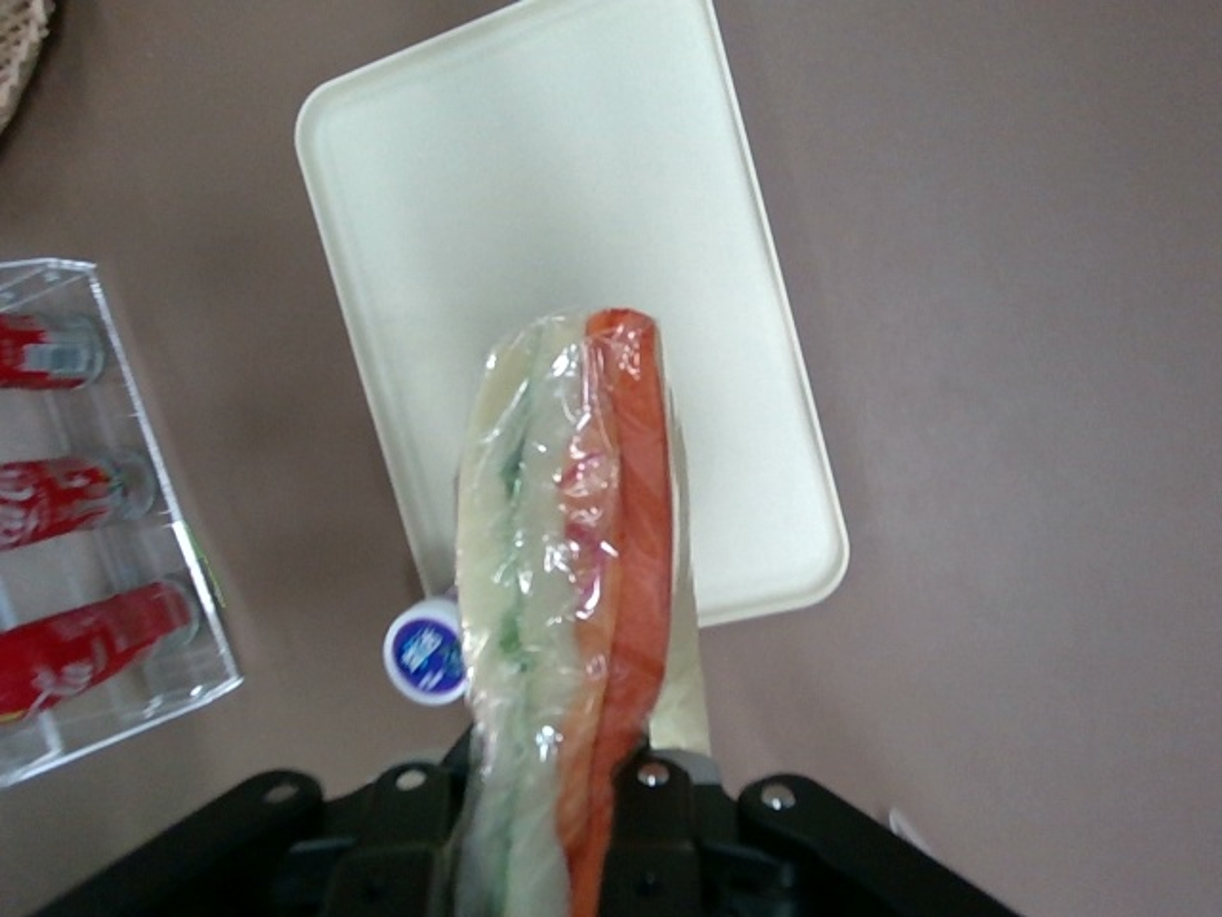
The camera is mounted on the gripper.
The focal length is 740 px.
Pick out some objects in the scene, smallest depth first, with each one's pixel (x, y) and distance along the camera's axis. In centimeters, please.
1. red soda can: [44, 663], 41.4 cm
2. red soda can: [39, 499], 43.5 cm
3. white plastic tray: [470, 184], 44.9 cm
4. red soda can: [37, 352], 46.4 cm
5. clear plastic bin: [77, 568], 47.7 cm

